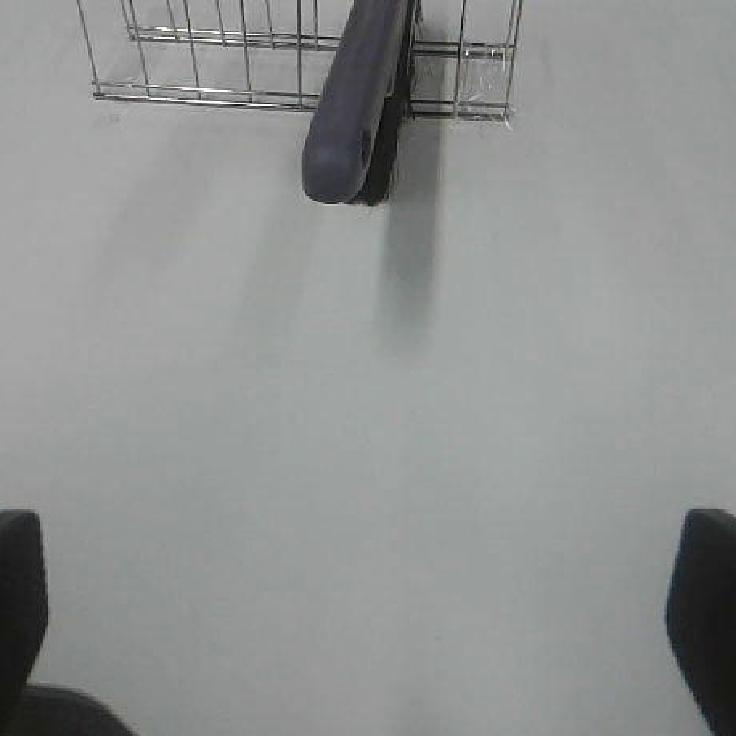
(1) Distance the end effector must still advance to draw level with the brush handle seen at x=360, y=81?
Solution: Roughly 27.9 cm.
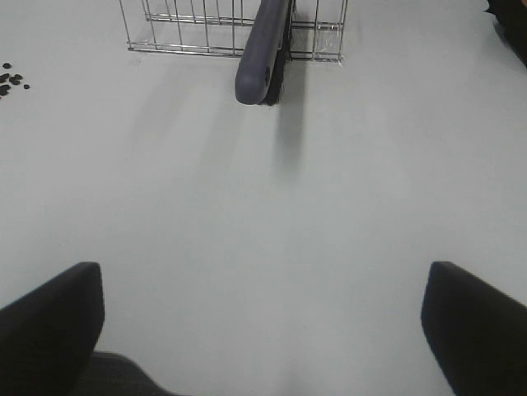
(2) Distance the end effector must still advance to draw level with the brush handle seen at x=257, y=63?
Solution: Roughly 25.6 cm.
